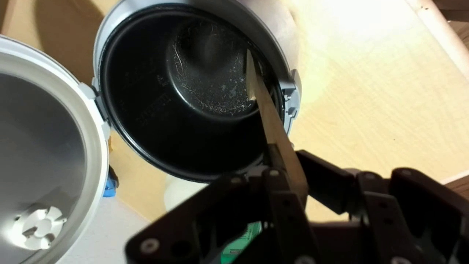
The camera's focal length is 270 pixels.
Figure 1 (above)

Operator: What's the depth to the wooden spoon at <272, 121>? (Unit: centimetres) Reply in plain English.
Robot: From the viewpoint of this photo, the wooden spoon at <272, 121> is 18.7 centimeters away.
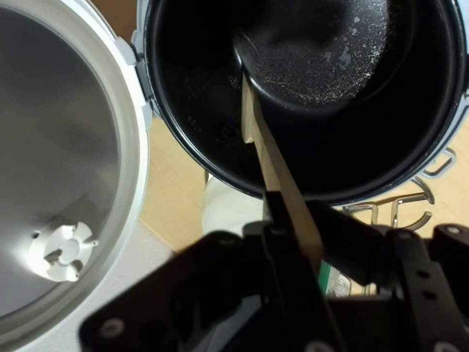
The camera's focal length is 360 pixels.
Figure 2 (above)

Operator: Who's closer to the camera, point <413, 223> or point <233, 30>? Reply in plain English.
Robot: Measured from the camera, the closer of point <413, 223> and point <233, 30> is point <233, 30>.
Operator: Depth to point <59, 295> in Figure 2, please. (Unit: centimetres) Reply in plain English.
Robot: Point <59, 295> in Figure 2 lies at roughly 27.8 centimeters from the camera.
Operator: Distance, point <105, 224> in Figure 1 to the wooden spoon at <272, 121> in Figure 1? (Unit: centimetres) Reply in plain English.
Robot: Taking depth into account, point <105, 224> in Figure 1 and the wooden spoon at <272, 121> in Figure 1 are 77.2 centimeters apart.
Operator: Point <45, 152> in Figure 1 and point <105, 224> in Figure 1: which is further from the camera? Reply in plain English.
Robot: Of point <45, 152> in Figure 1 and point <105, 224> in Figure 1, the camera is farther from point <105, 224> in Figure 1.
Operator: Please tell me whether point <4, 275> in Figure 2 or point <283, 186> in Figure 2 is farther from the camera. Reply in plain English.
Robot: Of point <4, 275> in Figure 2 and point <283, 186> in Figure 2, the one sitting further away is point <4, 275> in Figure 2.
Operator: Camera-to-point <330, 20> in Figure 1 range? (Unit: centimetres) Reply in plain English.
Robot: Point <330, 20> in Figure 1 has a depth from the camera of 43.9 centimeters.
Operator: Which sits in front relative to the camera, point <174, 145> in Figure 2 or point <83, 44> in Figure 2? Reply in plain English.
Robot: Of the two, point <174, 145> in Figure 2 and point <83, 44> in Figure 2, the one nearest the camera is point <83, 44> in Figure 2.
